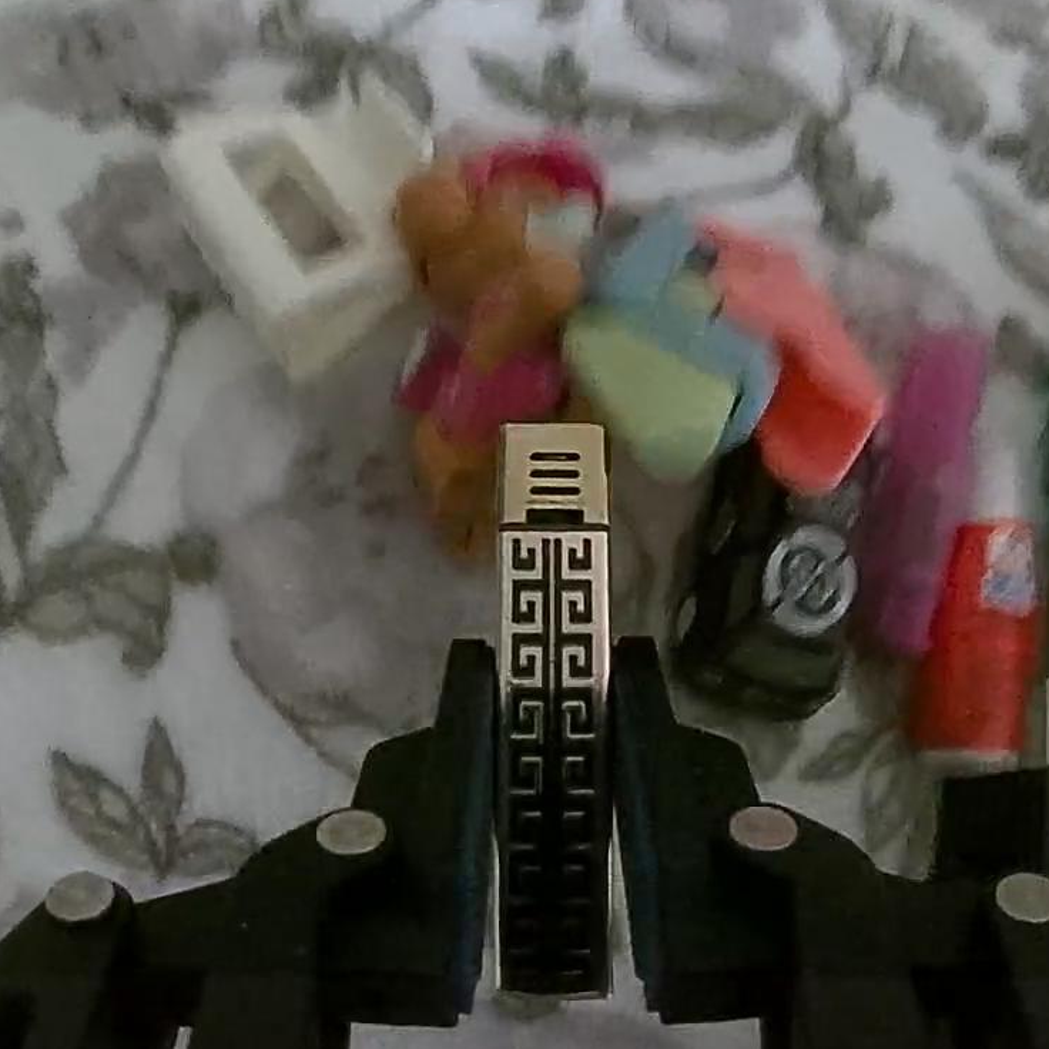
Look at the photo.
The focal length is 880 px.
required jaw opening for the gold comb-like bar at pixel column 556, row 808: 1.4 centimetres
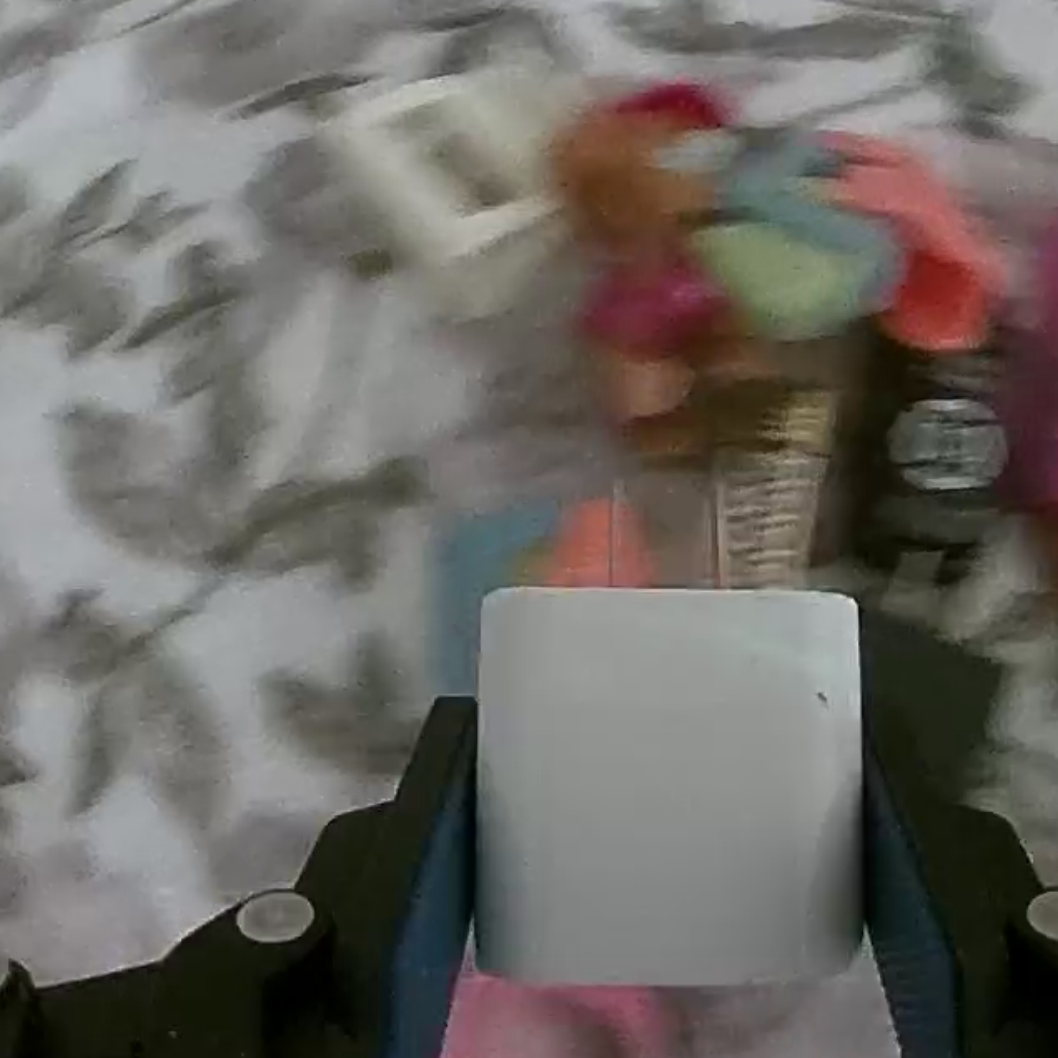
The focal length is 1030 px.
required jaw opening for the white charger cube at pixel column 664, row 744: 4.0 centimetres
